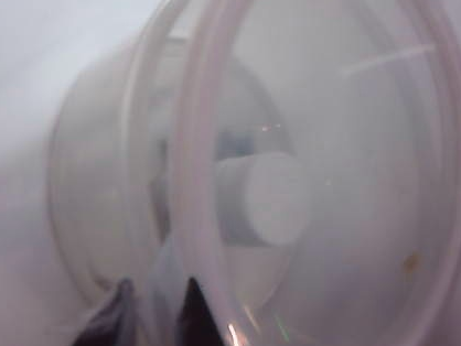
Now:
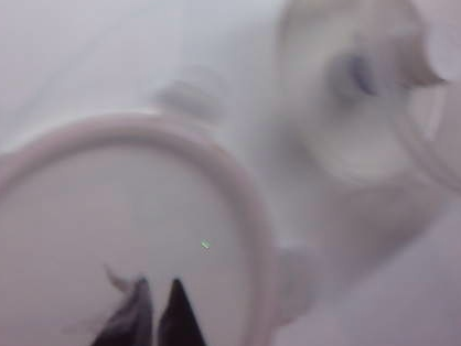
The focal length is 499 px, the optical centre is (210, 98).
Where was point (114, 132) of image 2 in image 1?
out of view
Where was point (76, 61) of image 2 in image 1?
out of view
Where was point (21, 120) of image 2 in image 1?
out of view
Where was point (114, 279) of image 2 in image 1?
out of view
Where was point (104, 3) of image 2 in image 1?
out of view
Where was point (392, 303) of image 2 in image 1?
out of view
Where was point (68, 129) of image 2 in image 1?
out of view
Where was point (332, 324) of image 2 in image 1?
out of view
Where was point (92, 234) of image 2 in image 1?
out of view
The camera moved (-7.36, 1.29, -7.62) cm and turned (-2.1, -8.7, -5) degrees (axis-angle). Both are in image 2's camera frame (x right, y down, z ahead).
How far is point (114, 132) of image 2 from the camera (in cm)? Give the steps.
Same point in image 1: out of view, so can't triangulate
Depth by eye ≈ 21.6 cm
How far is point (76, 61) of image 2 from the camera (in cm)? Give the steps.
Same point in image 1: out of view, so can't triangulate
Depth by eye ≈ 21.4 cm
